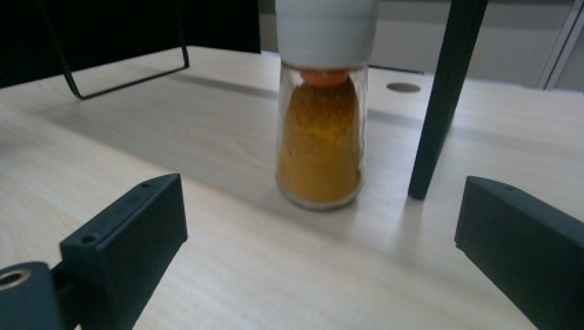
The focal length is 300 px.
Point (x=247, y=220) — depth? Answer in a sentence.
Point (x=247, y=220) lies at roughly 5.5 in from the camera.
How far would I have to move to get from point (x=383, y=18) to point (x=256, y=81) in a straight line? Answer in a sentence.
A straight line from point (x=383, y=18) to point (x=256, y=81) would be 55.7 in long.
Depth reading at point (x=583, y=128)? Answer in a sentence.
Looking through the camera, point (x=583, y=128) is about 8.3 in away.
Which object, point (x=256, y=81) or point (x=95, y=156), has more distance to the camera? Answer in a sentence.
As for point (x=256, y=81) and point (x=95, y=156), the farther away is point (x=256, y=81).
how far away is point (x=325, y=187) from point (x=375, y=138)
Answer in a sentence.
The distance from point (x=375, y=138) to point (x=325, y=187) is 3.4 in.
Measure how much further back point (x=383, y=18) is relative to point (x=375, y=138). Answer in a sentence.
Along the optical axis, point (x=383, y=18) is offset behind point (x=375, y=138) by 50.0 in.
